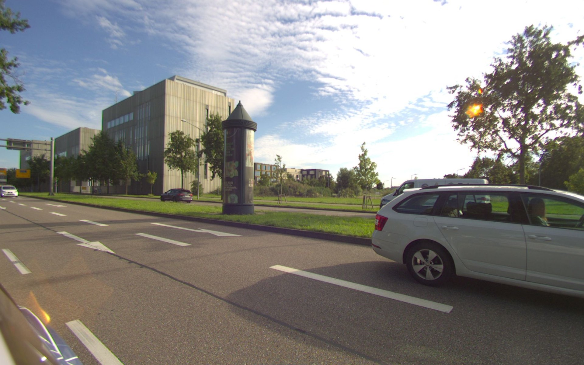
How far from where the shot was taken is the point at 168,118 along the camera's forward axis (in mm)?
62996

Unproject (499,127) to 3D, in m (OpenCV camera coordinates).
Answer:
(14.51, -3.55, 20.76)

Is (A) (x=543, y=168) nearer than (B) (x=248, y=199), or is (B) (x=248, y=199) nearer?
(B) (x=248, y=199)

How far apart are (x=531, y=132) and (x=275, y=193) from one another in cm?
5329

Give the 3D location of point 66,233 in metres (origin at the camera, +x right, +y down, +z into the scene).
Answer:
(-7.09, 1.62, 9.72)

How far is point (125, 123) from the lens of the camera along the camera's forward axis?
76742 millimetres

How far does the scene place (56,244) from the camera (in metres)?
7.90

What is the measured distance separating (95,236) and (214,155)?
26.1 meters

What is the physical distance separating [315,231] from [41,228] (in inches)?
390

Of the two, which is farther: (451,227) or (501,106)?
(501,106)

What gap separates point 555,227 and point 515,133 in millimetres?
18166

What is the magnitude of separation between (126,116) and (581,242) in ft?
284

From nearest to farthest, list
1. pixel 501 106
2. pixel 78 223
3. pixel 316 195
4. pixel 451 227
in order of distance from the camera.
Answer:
pixel 451 227, pixel 78 223, pixel 501 106, pixel 316 195

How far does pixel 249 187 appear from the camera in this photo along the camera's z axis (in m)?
14.3

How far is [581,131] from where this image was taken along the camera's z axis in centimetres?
1703

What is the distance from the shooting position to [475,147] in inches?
853

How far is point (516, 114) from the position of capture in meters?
18.6

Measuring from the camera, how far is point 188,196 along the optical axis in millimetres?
30142

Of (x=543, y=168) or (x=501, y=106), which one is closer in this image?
(x=501, y=106)

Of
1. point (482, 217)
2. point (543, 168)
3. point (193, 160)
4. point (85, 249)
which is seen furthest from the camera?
point (543, 168)

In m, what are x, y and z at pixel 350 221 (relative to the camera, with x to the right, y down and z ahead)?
(2.27, 1.39, 10.86)

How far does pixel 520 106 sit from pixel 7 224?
85.9 ft

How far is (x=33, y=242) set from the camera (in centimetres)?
818
